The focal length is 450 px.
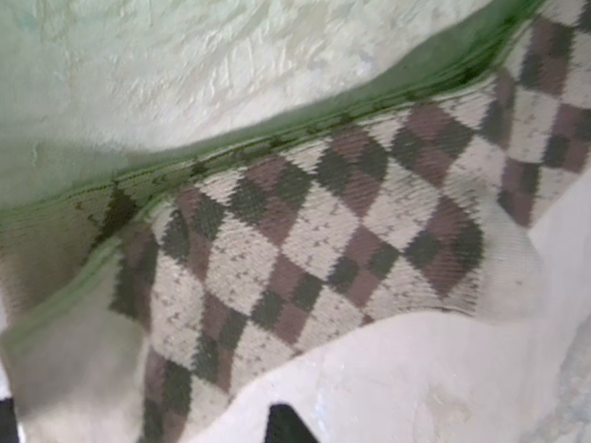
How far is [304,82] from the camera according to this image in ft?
0.491

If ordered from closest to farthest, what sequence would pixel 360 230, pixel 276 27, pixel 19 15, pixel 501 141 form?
pixel 19 15 → pixel 276 27 → pixel 360 230 → pixel 501 141

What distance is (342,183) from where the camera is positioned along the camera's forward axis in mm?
159

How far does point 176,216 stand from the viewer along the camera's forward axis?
5.08 inches

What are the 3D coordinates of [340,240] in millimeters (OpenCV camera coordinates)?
(13, 5, 164)

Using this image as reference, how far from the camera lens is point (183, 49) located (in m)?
0.124

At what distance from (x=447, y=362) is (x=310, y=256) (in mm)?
99

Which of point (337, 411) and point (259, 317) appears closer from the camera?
point (259, 317)

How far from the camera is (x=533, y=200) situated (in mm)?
212

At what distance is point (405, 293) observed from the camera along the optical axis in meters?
0.185

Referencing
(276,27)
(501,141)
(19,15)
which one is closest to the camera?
(19,15)

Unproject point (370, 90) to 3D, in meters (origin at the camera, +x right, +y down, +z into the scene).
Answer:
(0.023, -0.042, 0.164)

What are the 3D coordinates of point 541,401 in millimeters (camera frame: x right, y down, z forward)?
(110, 79, 273)

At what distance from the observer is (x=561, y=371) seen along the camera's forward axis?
0.900 ft

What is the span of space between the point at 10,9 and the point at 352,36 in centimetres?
10.6

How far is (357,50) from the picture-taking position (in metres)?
0.157

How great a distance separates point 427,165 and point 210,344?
0.310 ft

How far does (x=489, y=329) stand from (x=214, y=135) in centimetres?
15.8

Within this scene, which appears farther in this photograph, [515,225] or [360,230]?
[515,225]

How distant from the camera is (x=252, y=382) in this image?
161mm

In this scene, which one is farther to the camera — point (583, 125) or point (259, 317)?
point (583, 125)

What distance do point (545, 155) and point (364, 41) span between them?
92 millimetres

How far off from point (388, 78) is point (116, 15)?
0.096 meters
